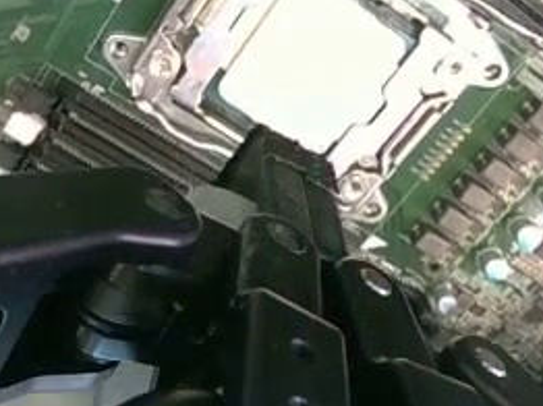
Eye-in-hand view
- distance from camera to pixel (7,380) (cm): 10.2
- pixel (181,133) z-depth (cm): 24.7
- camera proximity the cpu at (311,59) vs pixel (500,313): cpu at (311,59)
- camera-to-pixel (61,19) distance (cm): 23.3
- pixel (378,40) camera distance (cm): 23.5
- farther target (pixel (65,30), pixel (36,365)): pixel (65,30)
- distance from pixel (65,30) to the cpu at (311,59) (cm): 7.1
